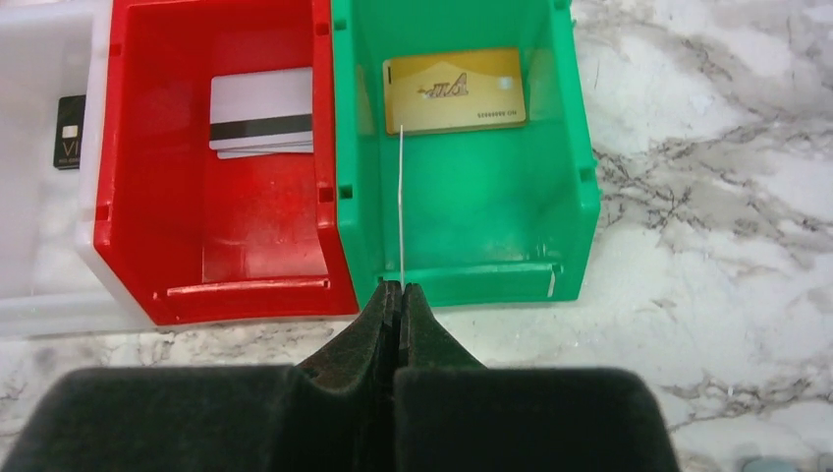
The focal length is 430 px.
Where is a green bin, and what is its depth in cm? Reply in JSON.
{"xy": [498, 184], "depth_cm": 27.4}
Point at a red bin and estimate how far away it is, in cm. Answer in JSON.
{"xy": [218, 243], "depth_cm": 28.0}
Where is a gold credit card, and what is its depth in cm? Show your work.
Pixel: (452, 90)
Endpoints: (450, 53), (457, 130)
Apparent size = sqrt((457 - 450)**2 + (130 - 53)**2) = 77 px
Real size ~ 5.3 cm
Depth = focal length * real size / apparent size = 430 * 5.3 / 77 = 29.6 cm
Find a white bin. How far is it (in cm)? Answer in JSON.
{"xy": [56, 300], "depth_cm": 23.8}
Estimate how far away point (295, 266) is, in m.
0.27
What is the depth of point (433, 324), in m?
0.10
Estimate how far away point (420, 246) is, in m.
0.27
